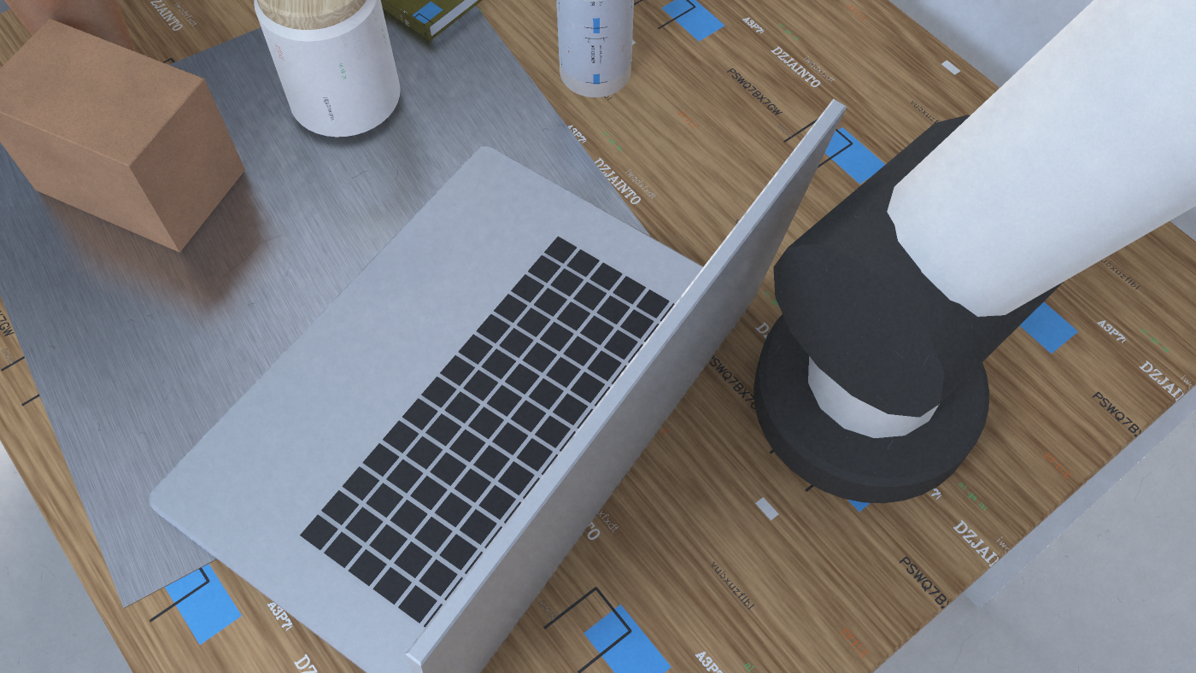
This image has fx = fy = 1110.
Next, the distance between pixel x=89, y=498 and the laptop near x=466, y=411. A rough figure will do. Reply in plain English. Answer: The 3D distance between pixel x=89, y=498 and the laptop near x=466, y=411 comes to 238 mm.
How far off is pixel x=1147, y=598 from whoever took this picture? A rough figure will do. Reply in plain English. Answer: The distance between the lens and pixel x=1147, y=598 is 1487 mm.
Work out how far the box near x=116, y=133 is from the camera's viewpoint. A rough figure will do. Reply in plain English. Answer: In camera coordinates, the box near x=116, y=133 has a depth of 702 mm.
What's the distance from my viewpoint to the laptop near x=466, y=411? A rough figure will do. Reply in plain English. Answer: The estimated depth of the laptop near x=466, y=411 from the camera is 700 mm.
How much distance separates the camera from pixel x=434, y=541? A rough figure will do. Reply in plain English. Answer: The photo places pixel x=434, y=541 at a depth of 658 mm.
Estimate the distance between the camera and pixel x=1087, y=644. A rough figure will do. Reply in plain English. Answer: From the look of it, pixel x=1087, y=644 is 1457 mm from the camera.
Depth comparison between pixel x=513, y=430 and pixel x=461, y=585: which is farther? Reply in plain English. Answer: In this photo, of pixel x=513, y=430 and pixel x=461, y=585, the more distant one is pixel x=513, y=430.
